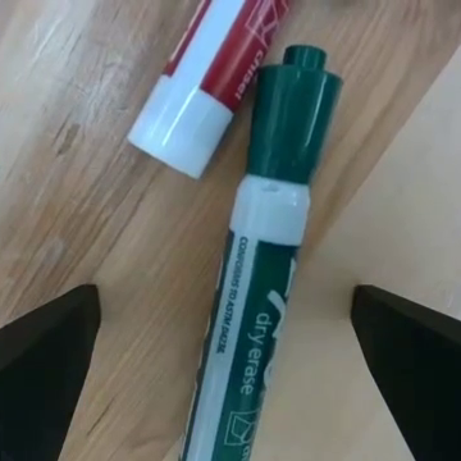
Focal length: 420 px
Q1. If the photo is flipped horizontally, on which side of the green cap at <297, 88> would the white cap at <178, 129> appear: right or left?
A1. Right

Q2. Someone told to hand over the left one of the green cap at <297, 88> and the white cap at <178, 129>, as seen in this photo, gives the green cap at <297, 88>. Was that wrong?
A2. Yes

